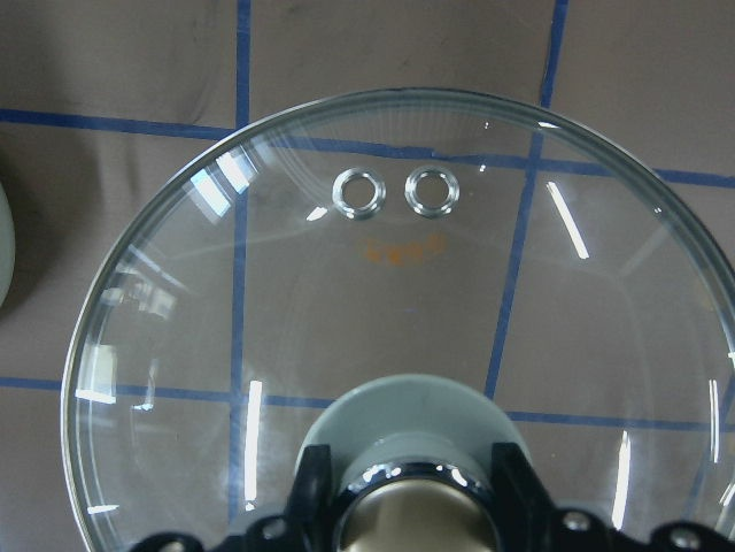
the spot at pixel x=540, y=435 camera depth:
0.502 meters
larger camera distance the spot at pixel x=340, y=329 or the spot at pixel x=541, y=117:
The spot at pixel x=340, y=329
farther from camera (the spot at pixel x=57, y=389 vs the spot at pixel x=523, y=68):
The spot at pixel x=57, y=389
